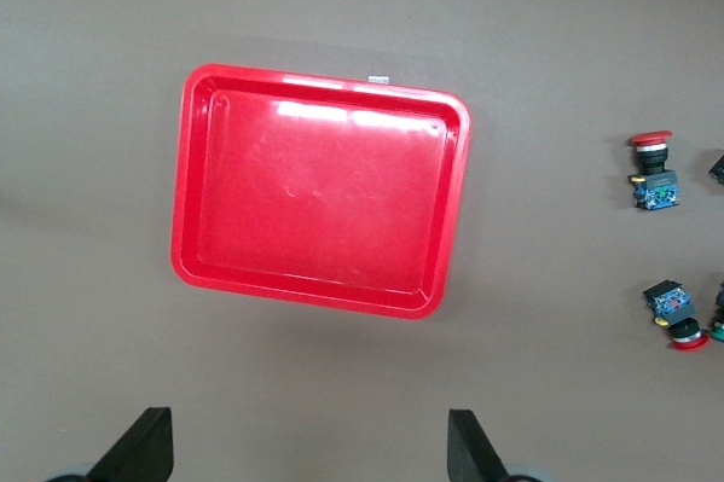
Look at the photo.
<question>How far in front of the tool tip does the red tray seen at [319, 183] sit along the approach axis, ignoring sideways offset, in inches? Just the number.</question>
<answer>16.4</answer>
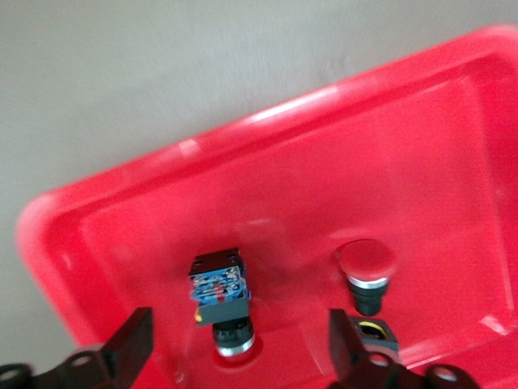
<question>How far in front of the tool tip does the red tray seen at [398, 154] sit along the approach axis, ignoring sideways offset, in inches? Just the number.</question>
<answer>2.4</answer>
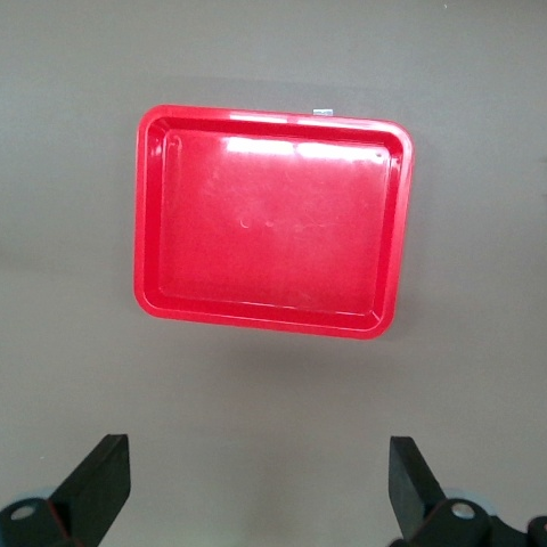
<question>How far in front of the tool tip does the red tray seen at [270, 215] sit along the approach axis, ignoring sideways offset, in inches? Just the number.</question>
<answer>16.2</answer>
